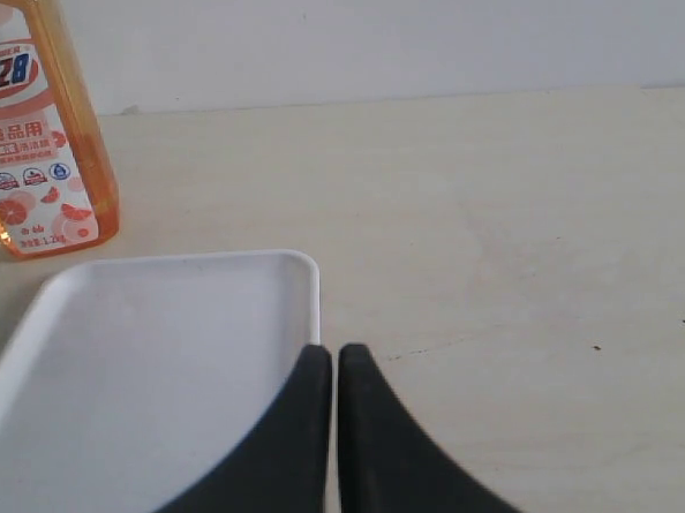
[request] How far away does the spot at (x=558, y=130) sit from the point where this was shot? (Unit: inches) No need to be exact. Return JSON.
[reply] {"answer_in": 23}
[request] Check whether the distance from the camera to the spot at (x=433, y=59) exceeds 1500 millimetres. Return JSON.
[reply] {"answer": false}
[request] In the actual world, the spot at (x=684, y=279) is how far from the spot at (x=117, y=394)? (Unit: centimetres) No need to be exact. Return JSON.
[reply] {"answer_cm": 38}
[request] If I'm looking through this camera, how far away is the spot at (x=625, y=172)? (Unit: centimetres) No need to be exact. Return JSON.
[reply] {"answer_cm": 51}
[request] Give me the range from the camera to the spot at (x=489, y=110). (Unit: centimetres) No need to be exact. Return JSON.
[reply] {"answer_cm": 64}
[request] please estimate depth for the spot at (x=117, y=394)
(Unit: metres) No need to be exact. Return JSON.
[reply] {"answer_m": 0.34}
